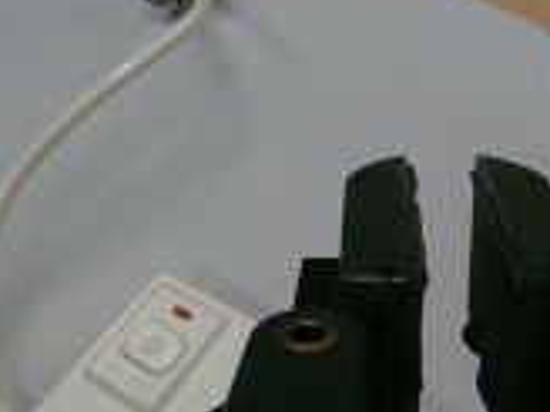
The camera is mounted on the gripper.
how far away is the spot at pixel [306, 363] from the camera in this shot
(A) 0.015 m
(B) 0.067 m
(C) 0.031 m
B

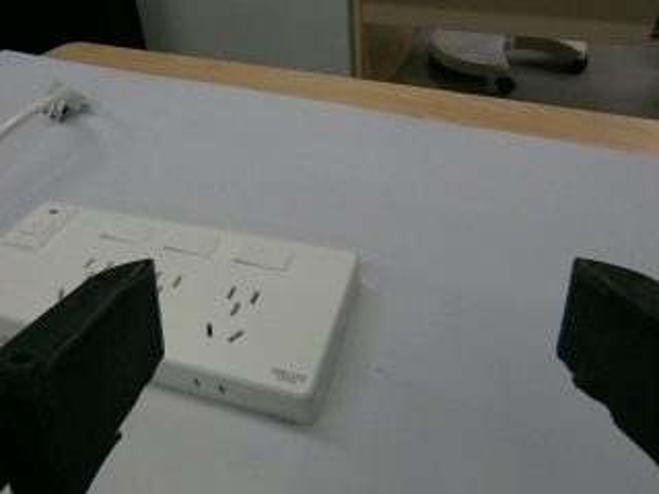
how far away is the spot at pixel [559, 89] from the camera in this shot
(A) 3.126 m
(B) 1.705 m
B

